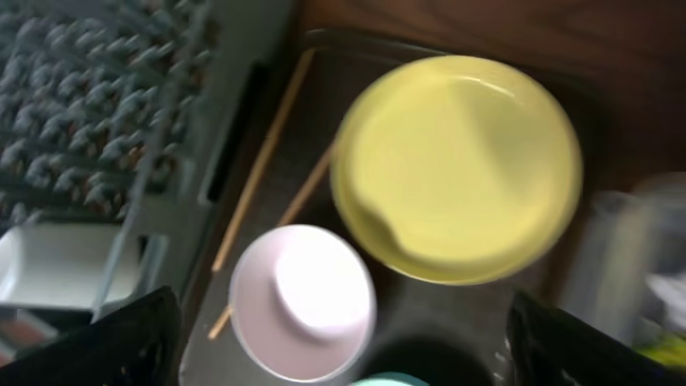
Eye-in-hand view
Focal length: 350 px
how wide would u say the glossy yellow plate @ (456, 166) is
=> 200 millimeters
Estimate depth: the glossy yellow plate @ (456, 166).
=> 296 millimeters
